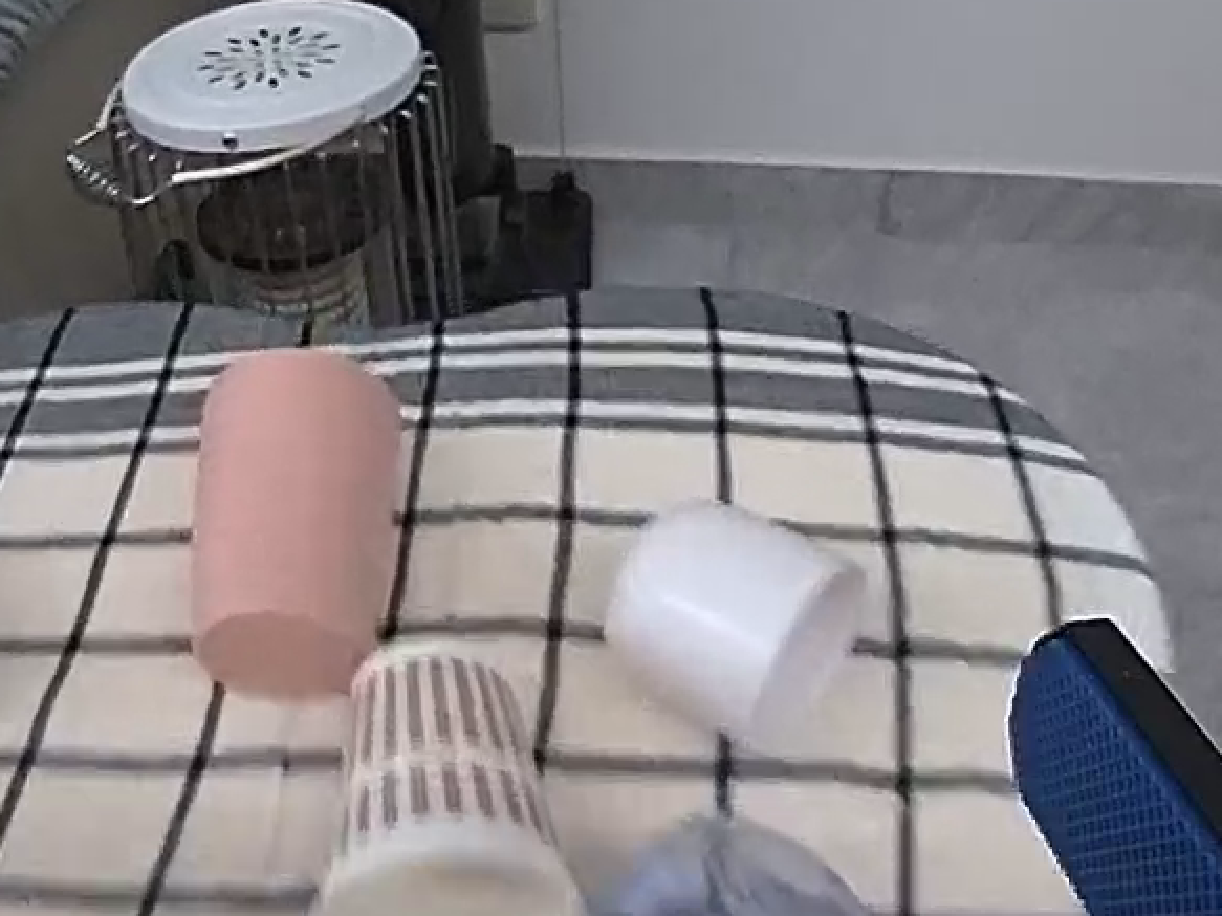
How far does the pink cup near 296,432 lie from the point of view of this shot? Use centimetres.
approximately 43.1cm
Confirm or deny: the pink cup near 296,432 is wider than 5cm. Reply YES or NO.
YES
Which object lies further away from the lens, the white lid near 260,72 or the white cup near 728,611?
the white lid
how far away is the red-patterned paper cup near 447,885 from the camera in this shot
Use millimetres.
approximately 305mm
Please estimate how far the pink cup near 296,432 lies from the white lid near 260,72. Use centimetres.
approximately 34.9cm
